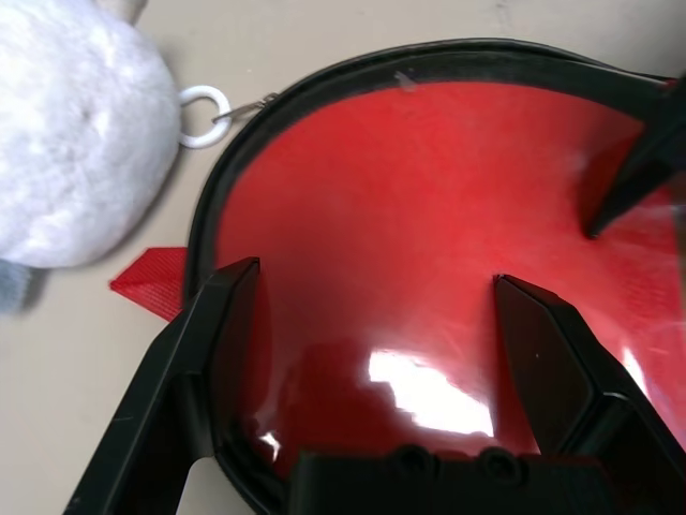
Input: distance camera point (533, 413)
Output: approx. 4.1 in
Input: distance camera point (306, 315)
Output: approx. 5.6 in
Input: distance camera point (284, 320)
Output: approx. 5.6 in
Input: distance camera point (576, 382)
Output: approx. 3.4 in
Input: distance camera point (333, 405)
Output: approx. 5.2 in
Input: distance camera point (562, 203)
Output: approx. 6.2 in
